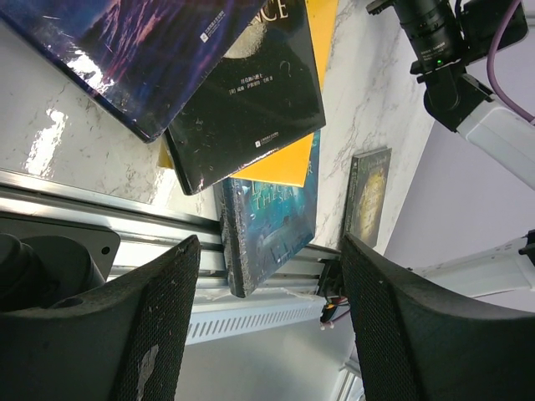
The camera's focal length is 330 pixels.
Operator: left/right distance from the fingertips to the navy book at pixel x=140, y=54
Robot: 7.1 cm to the left
Operator: What is the depth value of the yellow book at pixel x=285, y=167?
Robot: 31.1 cm
Operator: Where does the yellow book at pixel x=285, y=167 sit laterally compared with the fingertips?
Robot: 1.4 cm to the right
Operator: Question for the scene: gripper goes 14 cm ahead in its facing direction — is the navy book at pixel x=140, y=54 still beyond it?
Robot: No
